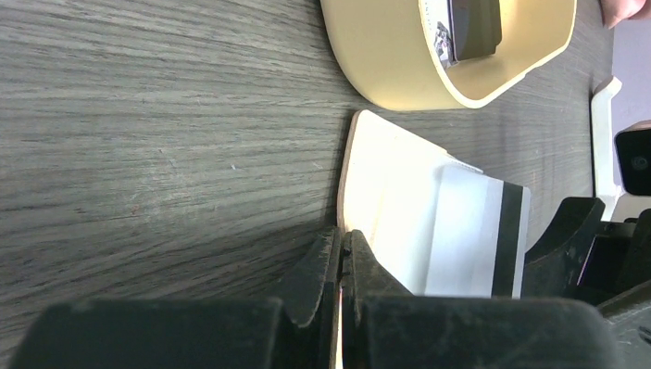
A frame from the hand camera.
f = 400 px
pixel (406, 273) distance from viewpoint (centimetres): 17.5
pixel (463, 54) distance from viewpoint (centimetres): 21.5
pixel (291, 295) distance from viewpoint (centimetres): 8.5
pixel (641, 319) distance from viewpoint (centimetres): 12.8
